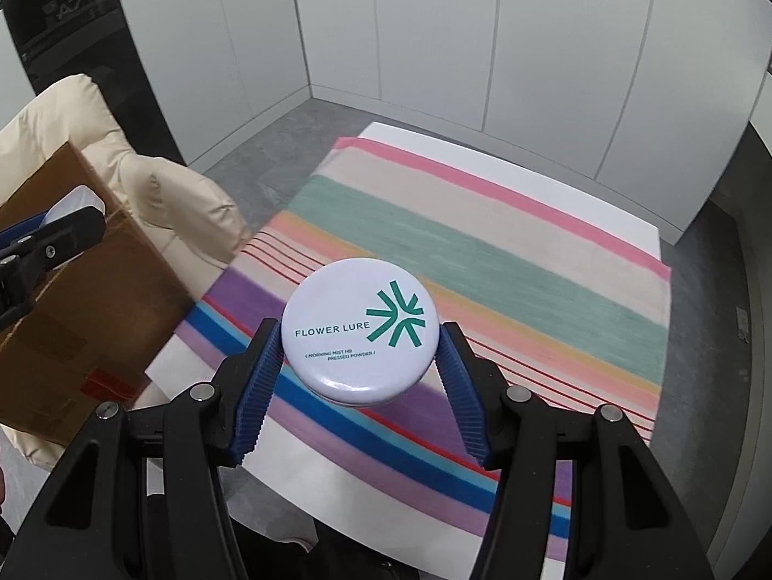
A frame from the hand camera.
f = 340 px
Q1. I want the one farther from the camera, the white round powder compact or the cardboard box.
A1. The cardboard box.

Q2. Any idea how wide the white round powder compact is?
A2. 5.5 cm.

Q3. How far off is the striped cloth from whoever took this picture?
A3. 32.7 cm.

